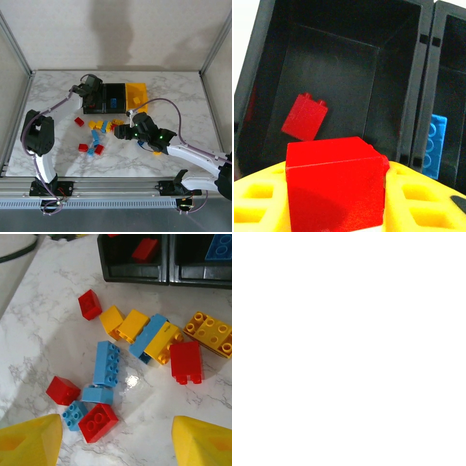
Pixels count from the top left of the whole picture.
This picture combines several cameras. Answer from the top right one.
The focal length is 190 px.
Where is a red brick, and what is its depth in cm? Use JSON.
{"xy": [334, 179], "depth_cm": 7.3}
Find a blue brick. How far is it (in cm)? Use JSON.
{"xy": [434, 145], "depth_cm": 19.3}
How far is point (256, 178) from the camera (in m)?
0.07
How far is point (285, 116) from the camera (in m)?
0.19
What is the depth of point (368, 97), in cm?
20.7
